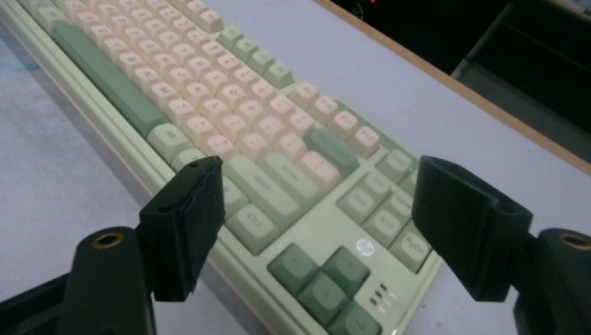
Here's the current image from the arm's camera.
1. Taking error as where the robot ended minus where it should be, in image x increasing rightward: if it should be at the green space bar @ (142, 115) but ended at the Ctrl key @ (248, 225), is the error negative or positive? Format: JSON
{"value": "positive"}
2. Which direction, right or left, would the Ctrl key @ (248, 225) need to go to end up on the other side of the green space bar @ (142, 115) as seen by the camera? Format: JSON
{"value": "left"}
3. Ranking the objects by how close they appear to the image's bottom edge, closest first, does the green space bar @ (142, 115) rank above the Ctrl key @ (248, 225)? Format: JSON
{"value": "no"}
